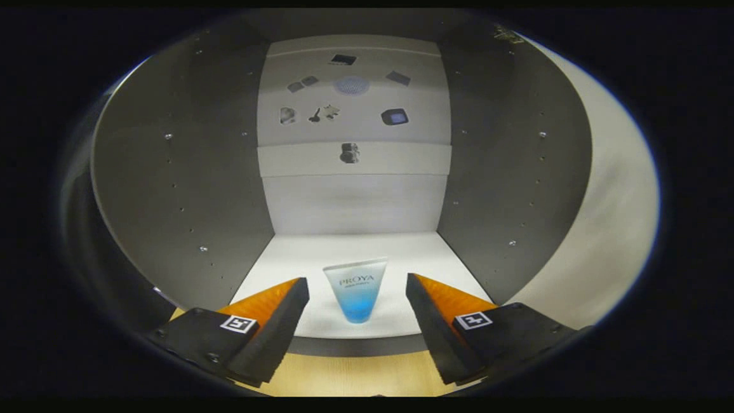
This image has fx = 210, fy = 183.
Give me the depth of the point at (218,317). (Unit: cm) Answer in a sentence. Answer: Looking through the camera, the point at (218,317) is about 6.5 cm away.
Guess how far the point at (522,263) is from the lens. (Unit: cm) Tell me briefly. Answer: The depth of the point at (522,263) is 18.8 cm.
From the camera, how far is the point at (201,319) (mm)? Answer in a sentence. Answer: The z-distance from the camera to the point at (201,319) is 58 mm.
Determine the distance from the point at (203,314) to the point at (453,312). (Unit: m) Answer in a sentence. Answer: The straight-line distance between the point at (203,314) and the point at (453,312) is 0.127 m.
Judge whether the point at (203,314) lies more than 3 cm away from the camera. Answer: Yep.
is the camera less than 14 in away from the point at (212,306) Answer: Yep.
